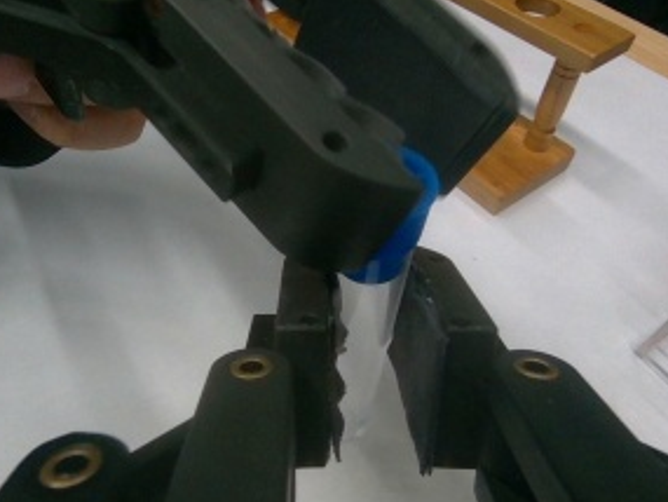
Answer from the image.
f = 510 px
Prompt: From the camera's point of view, is the spot at pixel <270, 362> or the spot at pixel <193, 301> farther away?
Response: spot at pixel <193, 301>

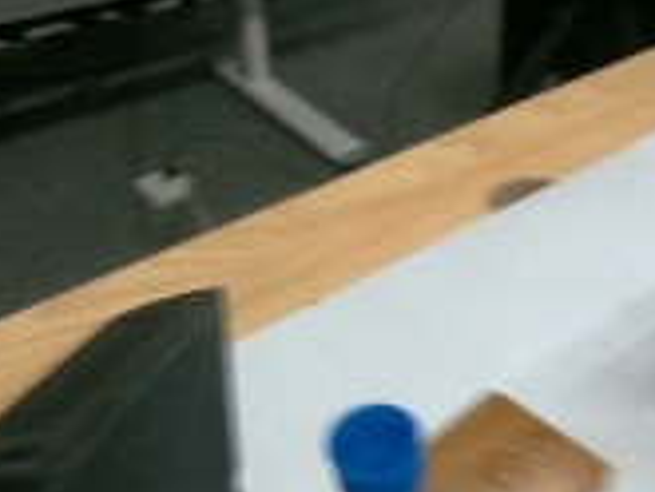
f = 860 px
Prompt: From the camera's point of view, is the spot at pixel <232, 113> or the spot at pixel <474, 458> farther away?
Response: spot at pixel <232, 113>

